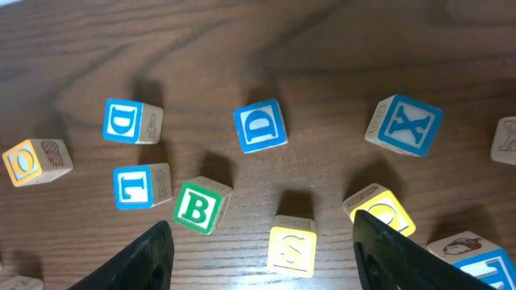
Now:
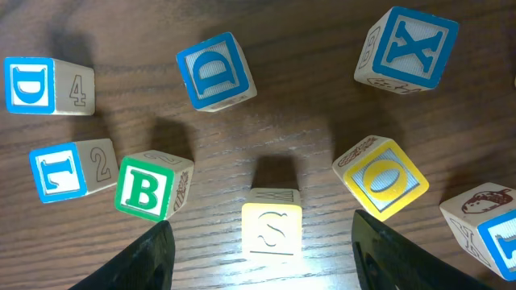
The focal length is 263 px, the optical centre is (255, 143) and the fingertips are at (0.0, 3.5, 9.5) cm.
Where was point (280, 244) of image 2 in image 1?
[298, 262]
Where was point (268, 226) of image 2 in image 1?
[289, 246]
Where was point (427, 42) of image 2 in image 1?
[419, 122]
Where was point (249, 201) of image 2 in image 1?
[276, 225]
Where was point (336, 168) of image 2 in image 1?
[345, 206]
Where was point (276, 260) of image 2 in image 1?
[293, 275]
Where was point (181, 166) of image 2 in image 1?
[225, 192]
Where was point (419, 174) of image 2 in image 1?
[409, 219]
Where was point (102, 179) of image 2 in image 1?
[162, 195]
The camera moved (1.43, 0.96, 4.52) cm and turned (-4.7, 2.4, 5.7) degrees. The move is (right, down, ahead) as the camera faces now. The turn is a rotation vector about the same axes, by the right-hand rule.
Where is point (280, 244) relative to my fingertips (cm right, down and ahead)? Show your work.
In image 1: (298, 262)
Lens distortion: small, but the point shifts too little to triangulate reliably
Estimated depth: about 13.0 cm
Right of the camera = (x - centre x) * depth / focal length = (280 - 255) * 13.0 / 263 = 1.2 cm
Down from the camera = (y - centre y) * depth / focal length = (244 - 143) * 13.0 / 263 = 5.0 cm
From the fingertips = (right, down, depth) - fingertips = (1.2, 5.0, 13.0) - (0.0, 3.5, 9.5) = (1.2, 1.5, 3.5) cm
If I closed now, would that point be between the fingertips? no
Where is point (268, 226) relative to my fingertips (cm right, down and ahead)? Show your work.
In image 1: (289, 246)
Lens distortion: small
Corrected for the turn = (289, 246) rotated by (4.7, -2.4, -5.7) degrees = (286, 218)
Parallax in x = 286 - 268 = 18 px
Pixels from centre = 286 - 255 = 31 px
Depth = (focal length * move right - pixels from centre * move ahead) / parallax = (263 * 1.43 - 31 * 4.52) / 18 = (376.09 - 140.12) / 18 = 235.97 / 18 = 13.1 cm
Right of the camera = (x - centre x) * depth / focal length = (268 - 255) * 13.1 / 263 = 0.6 cm
Down from the camera = (y - centre y) * depth / focal length = (226 - 143) * 13.1 / 263 = 4.1 cm
From the fingertips = (right, down, depth) - fingertips = (0.6, 4.1, 13.1) - (0.0, 3.5, 9.5) = (0.6, 0.6, 3.6) cm
If I closed now, would that point be between the fingertips? no
